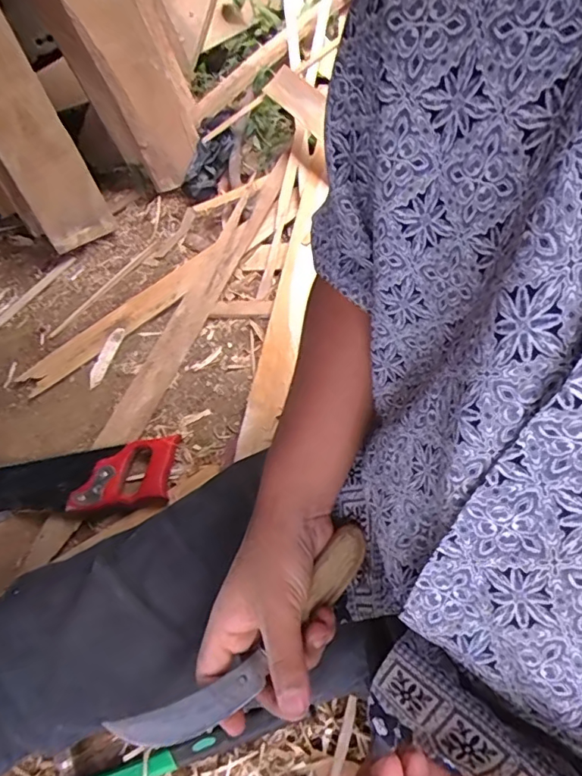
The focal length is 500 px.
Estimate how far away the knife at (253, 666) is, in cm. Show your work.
Edge pixels: (127, 742), (365, 542)
Physical span across the line of sight ≈ 21.3 cm
Span in the image = sqrt((365 - 127)^2 + (742 - 542)^2) = 311 px
Depth = focal length * physical span / span in the image = 500 * 21.3 / 311 = 34.2 cm
